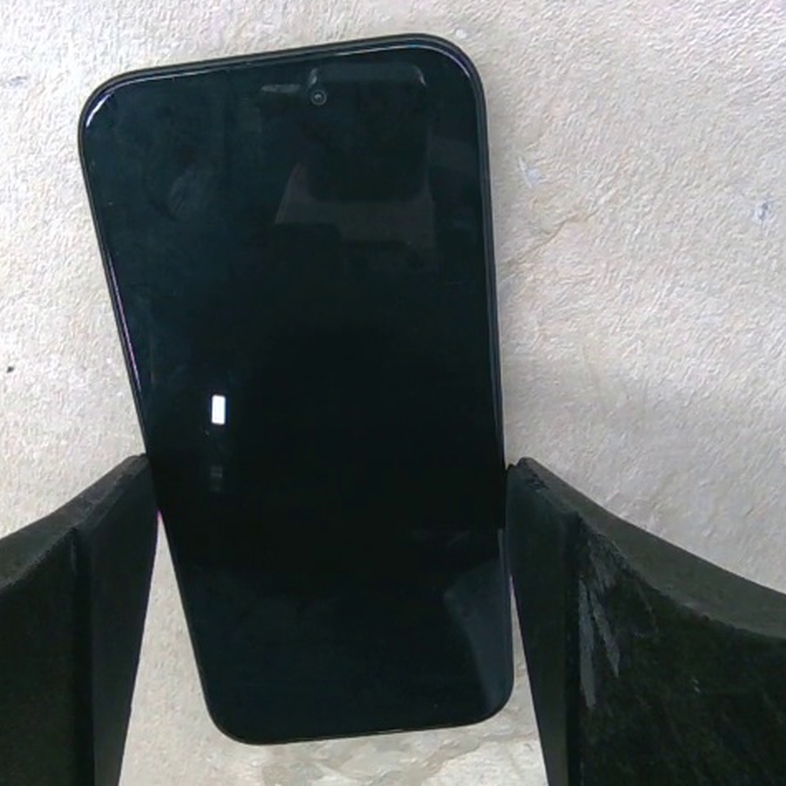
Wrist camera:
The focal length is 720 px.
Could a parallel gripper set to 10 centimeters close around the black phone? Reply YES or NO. YES
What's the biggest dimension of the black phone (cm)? 14.3
